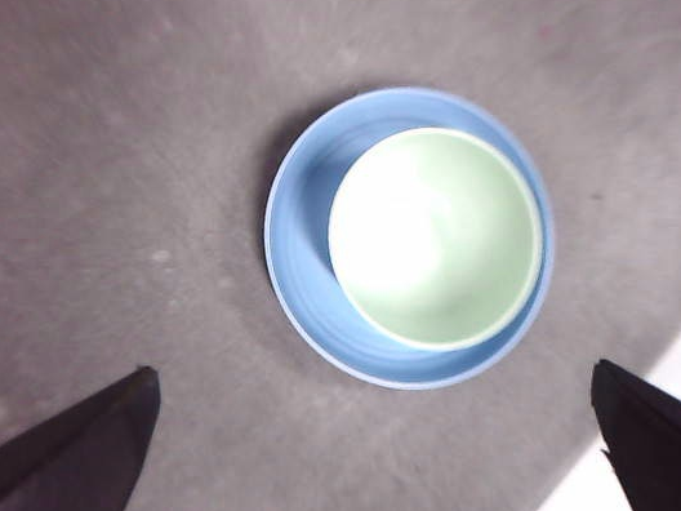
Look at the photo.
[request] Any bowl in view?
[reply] Yes
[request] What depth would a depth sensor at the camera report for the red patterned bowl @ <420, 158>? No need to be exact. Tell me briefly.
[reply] There isn't a red patterned bowl in this view.
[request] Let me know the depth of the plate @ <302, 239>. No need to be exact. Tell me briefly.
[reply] Its depth is about 390 mm.
